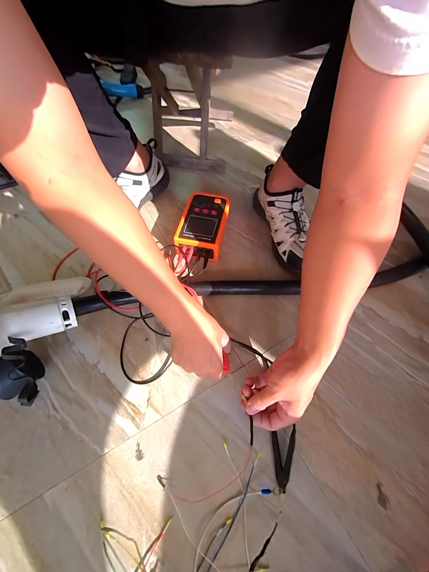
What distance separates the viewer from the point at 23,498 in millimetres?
326

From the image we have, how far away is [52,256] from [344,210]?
59.8 centimetres

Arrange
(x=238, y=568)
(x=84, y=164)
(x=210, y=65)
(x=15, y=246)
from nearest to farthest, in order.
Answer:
1. (x=84, y=164)
2. (x=238, y=568)
3. (x=210, y=65)
4. (x=15, y=246)

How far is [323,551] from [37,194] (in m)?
0.549

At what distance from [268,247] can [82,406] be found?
1.639ft

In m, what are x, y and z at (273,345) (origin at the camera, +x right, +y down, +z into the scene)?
(0.112, 0.115, 0.435)

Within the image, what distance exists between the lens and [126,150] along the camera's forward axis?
1.522 ft

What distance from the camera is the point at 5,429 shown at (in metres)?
0.369

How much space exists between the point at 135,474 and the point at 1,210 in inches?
28.49

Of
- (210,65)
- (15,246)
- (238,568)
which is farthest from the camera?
(15,246)

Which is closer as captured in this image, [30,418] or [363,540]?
[363,540]

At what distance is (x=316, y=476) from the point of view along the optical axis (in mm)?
341

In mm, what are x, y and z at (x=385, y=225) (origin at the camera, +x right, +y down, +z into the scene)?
(189, -67, 252)

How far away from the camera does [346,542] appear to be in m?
0.308

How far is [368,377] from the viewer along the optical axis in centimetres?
41.9

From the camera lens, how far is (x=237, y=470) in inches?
13.37

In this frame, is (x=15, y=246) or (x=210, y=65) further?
(x=15, y=246)

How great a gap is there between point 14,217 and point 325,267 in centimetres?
76.1

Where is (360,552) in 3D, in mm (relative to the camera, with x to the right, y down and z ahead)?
(194, 356, 304)

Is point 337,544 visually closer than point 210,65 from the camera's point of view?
Yes

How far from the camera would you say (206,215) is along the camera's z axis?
525mm

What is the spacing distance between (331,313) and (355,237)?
0.317ft

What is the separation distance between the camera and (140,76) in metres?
1.015
